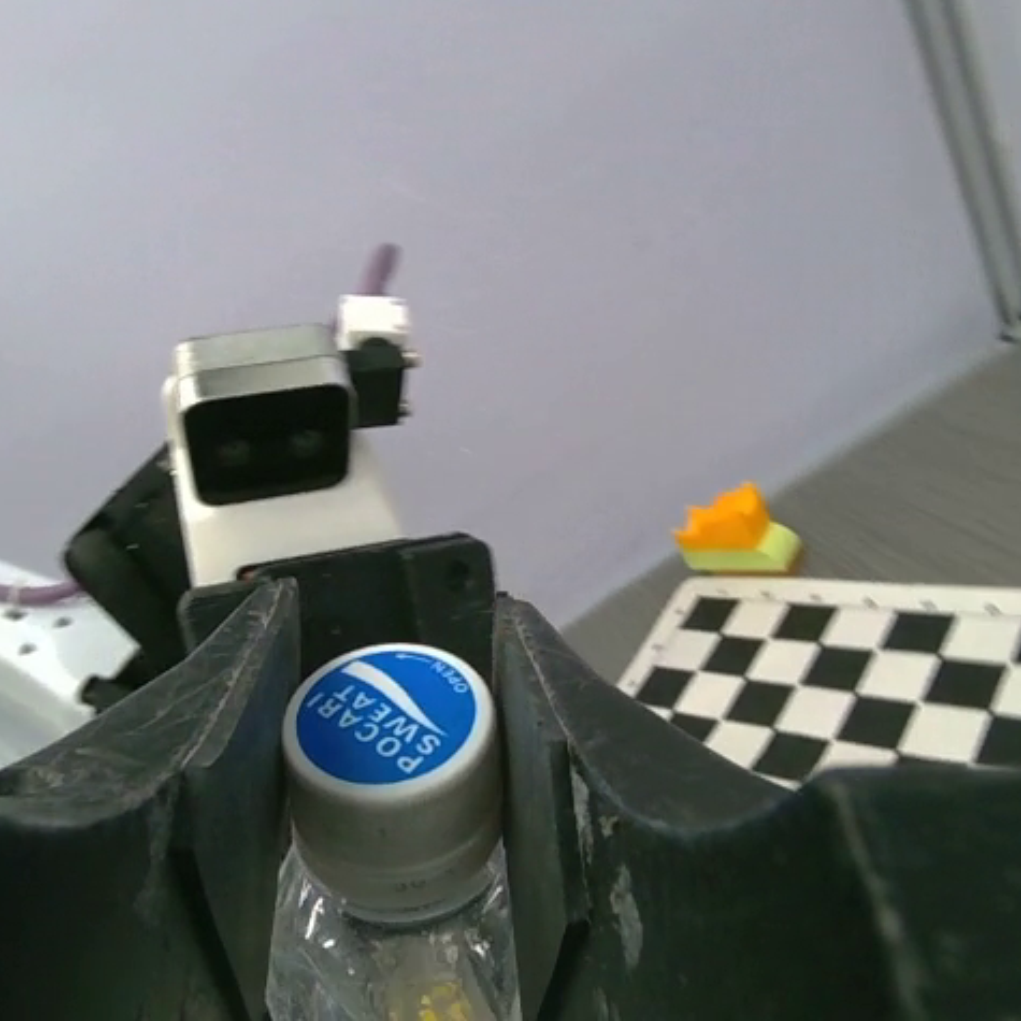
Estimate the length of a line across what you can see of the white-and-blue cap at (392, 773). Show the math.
Real size ≈ 3.6 cm
Endpoints: (382, 646), (404, 916)
Apparent size = √((404 - 382)² + (916 - 646)²) = 271 px
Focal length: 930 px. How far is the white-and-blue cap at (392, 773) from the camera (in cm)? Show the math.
Depth = focal length · real size / apparent size = 930 · 3.6 / 271 = 12.4 cm
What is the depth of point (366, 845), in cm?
11.8
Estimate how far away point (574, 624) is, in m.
0.758
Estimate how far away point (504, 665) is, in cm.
12.3
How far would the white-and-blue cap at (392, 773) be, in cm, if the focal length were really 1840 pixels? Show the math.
Depth = focal length · real size / apparent size = 1840 · 3.6 / 271 = 24.4 cm
